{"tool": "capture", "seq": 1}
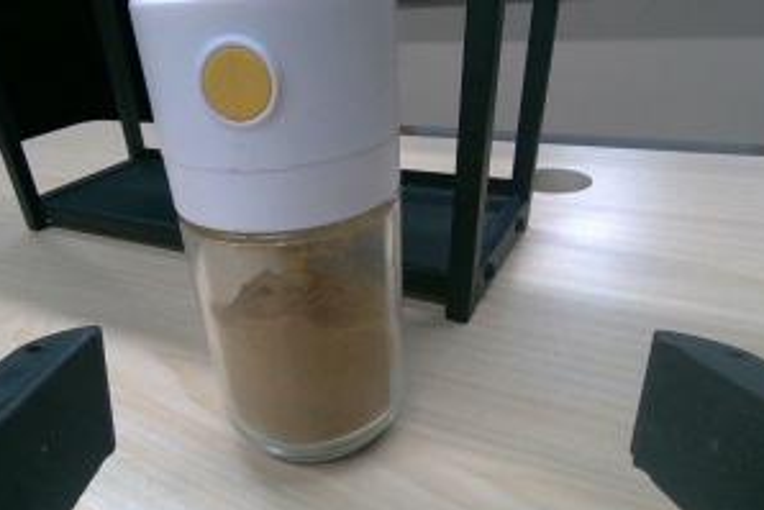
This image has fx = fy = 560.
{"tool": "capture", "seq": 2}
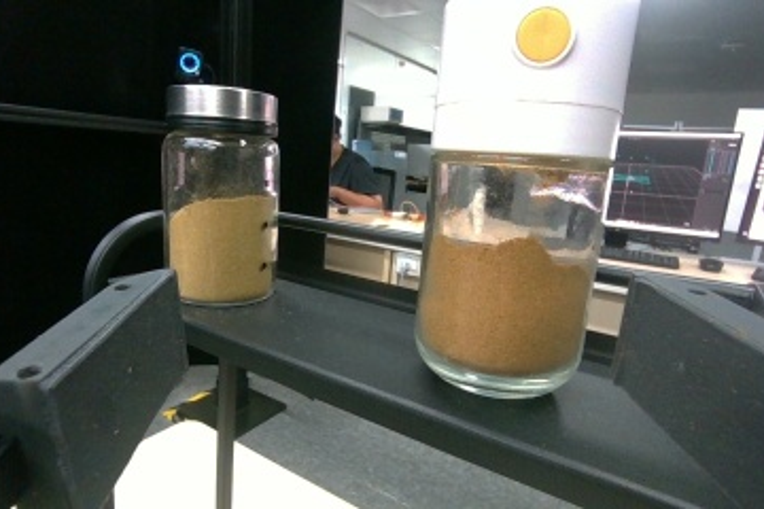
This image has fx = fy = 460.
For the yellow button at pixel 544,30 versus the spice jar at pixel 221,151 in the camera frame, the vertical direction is up.
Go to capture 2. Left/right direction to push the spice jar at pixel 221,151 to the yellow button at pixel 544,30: right.
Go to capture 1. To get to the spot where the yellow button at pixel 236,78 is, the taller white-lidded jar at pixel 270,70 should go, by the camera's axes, 0.6 centimeters to the left, 0.1 centimeters down and 0.1 centimeters forward.
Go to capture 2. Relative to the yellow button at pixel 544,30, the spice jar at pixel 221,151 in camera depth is farther.
